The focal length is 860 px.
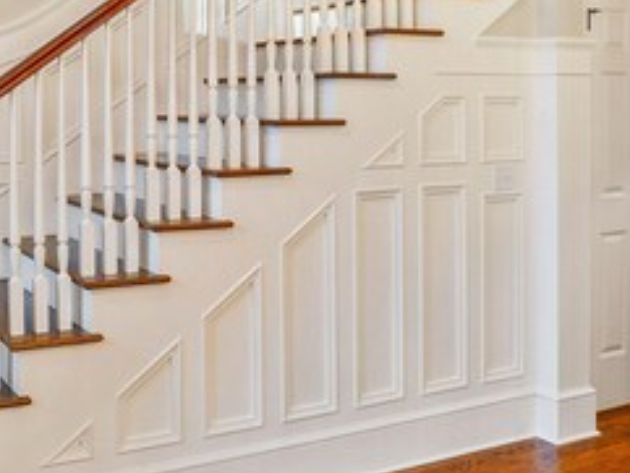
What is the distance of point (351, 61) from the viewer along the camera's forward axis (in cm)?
352

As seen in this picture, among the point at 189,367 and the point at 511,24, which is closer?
the point at 189,367

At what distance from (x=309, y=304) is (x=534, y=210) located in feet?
4.09

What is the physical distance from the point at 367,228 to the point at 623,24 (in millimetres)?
1804

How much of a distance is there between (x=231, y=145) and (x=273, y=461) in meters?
1.21

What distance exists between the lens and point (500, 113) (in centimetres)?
392

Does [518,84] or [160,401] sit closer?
[160,401]

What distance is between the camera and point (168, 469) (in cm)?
317

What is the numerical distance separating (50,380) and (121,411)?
295 mm

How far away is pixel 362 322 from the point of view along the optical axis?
3612 millimetres

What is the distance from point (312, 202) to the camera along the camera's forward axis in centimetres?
340

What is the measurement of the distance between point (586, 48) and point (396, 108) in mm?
1058

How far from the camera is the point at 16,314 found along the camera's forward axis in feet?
9.85

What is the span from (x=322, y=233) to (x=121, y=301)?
34.5 inches

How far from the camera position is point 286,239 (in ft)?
11.0

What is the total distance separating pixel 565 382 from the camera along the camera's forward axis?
4.12 m

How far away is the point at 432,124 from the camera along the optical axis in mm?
3710

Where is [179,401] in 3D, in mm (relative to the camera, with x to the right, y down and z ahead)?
(-497, 582, 3168)

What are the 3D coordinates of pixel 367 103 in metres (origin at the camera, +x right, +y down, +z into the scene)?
(0.20, -0.54, 3.49)

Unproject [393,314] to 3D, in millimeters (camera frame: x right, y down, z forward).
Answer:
(310, 311, 3707)
